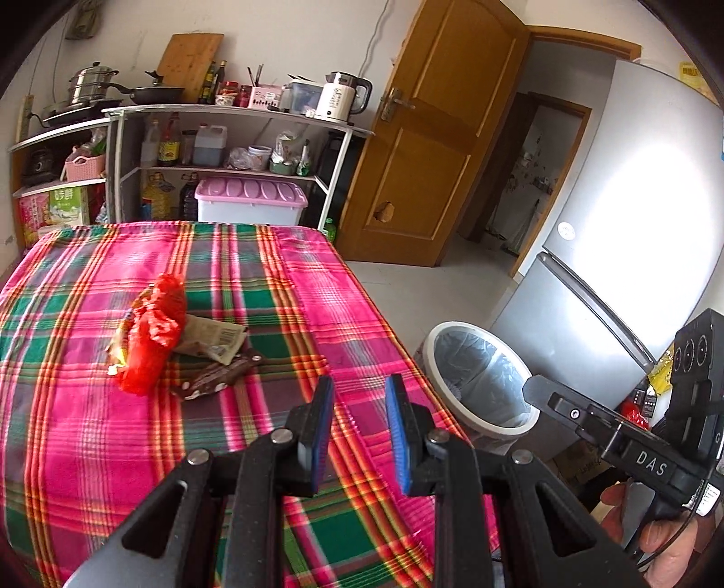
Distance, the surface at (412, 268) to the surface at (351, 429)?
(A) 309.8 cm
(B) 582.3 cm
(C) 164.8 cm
(C)

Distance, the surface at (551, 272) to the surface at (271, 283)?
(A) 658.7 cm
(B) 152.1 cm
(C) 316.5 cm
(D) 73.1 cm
(D)

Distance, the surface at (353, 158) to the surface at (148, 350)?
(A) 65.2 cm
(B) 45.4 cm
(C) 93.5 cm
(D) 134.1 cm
(D)

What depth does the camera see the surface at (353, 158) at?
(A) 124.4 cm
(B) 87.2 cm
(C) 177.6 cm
(A)

